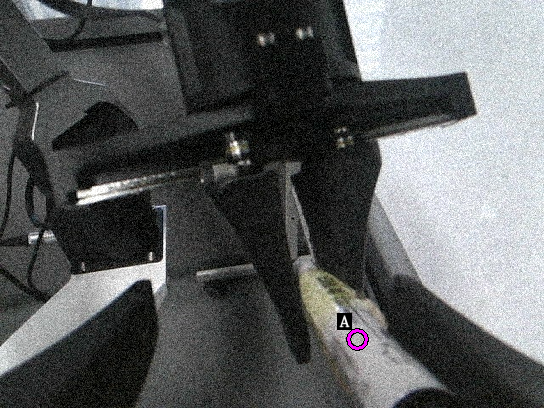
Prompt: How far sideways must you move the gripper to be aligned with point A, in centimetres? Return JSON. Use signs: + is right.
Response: {"right_cm": 1.9}

